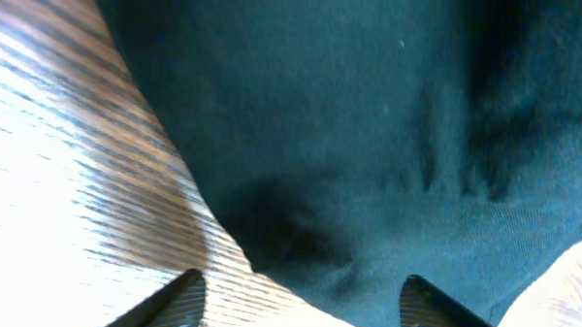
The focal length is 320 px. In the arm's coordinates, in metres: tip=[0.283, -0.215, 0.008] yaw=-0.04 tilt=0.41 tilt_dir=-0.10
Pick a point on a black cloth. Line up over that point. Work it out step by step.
Black cloth: at (389, 126)
Going straight down, the gripper lands at: (284, 253)
Gap right in the image ≈ 0.036 m
Gap up in the image ≈ 0.041 m
Image right, in the arm's axes = (cos(yaw), sin(yaw)) = (cos(-0.04), sin(-0.04)) = (0.999, -0.040)
Image up, in the arm's axes = (-sin(yaw), cos(yaw)) = (0.040, 0.999)
Move = gap right * image right + gap up * image up = 0.036 * (0.999, -0.040) + 0.041 * (0.040, 0.999) = (0.038, 0.040) m
Goal = tip + move = (0.283, -0.215) + (0.038, 0.040) = (0.321, -0.175) m
Length of the move = sqrt(0.038^2 + 0.040^2) = 0.055 m
Already lined up (within 0.02 m)? 0.055 >= 0.02, so no
